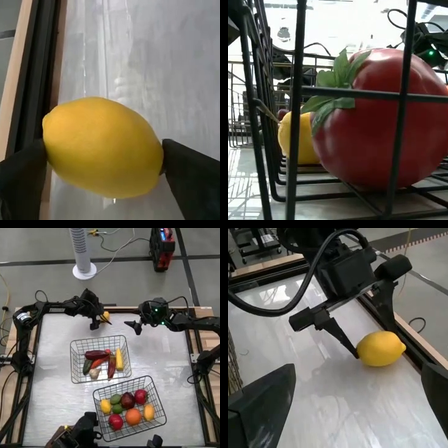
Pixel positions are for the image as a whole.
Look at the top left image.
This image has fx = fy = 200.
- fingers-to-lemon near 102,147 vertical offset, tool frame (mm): 11 up
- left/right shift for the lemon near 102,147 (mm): 3 to the left
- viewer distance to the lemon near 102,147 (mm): 91
